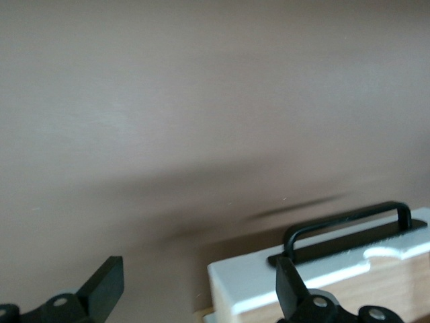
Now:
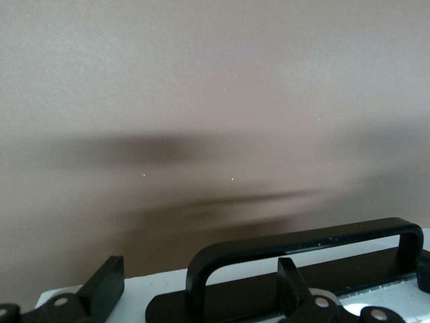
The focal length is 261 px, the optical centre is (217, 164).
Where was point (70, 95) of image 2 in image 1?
[187, 157]
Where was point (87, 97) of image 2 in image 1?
[196, 157]
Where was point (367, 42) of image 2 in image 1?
[363, 90]
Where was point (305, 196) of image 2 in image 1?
[338, 202]
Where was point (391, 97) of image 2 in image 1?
[388, 122]
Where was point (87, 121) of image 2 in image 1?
[197, 171]
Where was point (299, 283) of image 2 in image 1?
on the gripper
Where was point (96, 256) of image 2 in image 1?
[206, 257]
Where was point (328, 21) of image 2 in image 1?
[333, 83]
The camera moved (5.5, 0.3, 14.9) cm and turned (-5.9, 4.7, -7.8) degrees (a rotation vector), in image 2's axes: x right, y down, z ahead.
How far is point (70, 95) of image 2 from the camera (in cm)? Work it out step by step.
Same point in image 1: (187, 157)
Lens distortion: small
With the camera's turn undone = (187, 157) rotated by (5.9, -4.7, 7.8) degrees = (168, 124)
Disparity in x = 168 - 70 = 98 px
Pixels from centre = 168 - 217 = -49 px
Depth = (focal length · move right - pixels from centre · move ahead) / disparity = (261 · 5.5 - (-49) · 14.9) / 98 = (1435.5 - (-730.1)) / 98 = 2165.6 / 98 = 22.1 cm
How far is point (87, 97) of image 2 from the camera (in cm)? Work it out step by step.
Same point in image 1: (196, 157)
Lens distortion: small
With the camera's turn undone = (196, 157) rotated by (5.9, -4.7, 7.8) degrees = (177, 125)
Disparity in x = 177 - 87 = 90 px
Pixels from centre = 177 - 217 = -40 px
Depth = (focal length · move right - pixels from centre · move ahead) / disparity = (261 · 5.5 - (-40) · 14.9) / 90 = (1435.5 - (-596)) / 90 = 2031.5 / 90 = 22.6 cm
